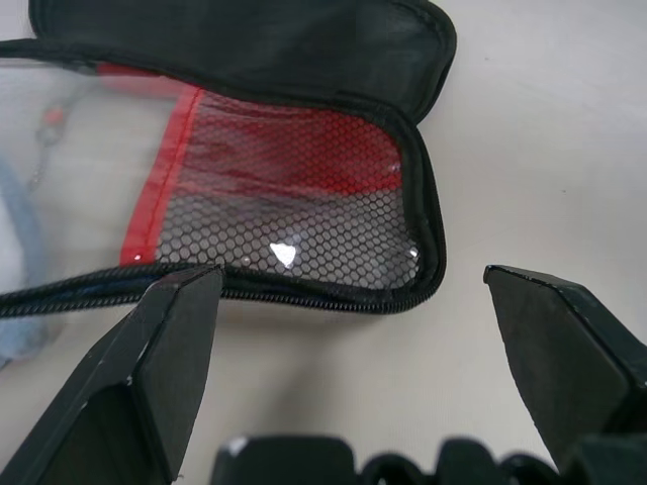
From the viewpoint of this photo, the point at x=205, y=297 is 0.09 m away.
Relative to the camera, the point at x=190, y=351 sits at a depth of 0.08 m.
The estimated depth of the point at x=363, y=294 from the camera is 0.13 m.
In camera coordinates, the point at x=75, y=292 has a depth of 0.10 m.
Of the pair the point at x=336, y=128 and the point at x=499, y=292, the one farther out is the point at x=336, y=128.
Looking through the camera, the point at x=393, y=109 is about 0.19 m away.
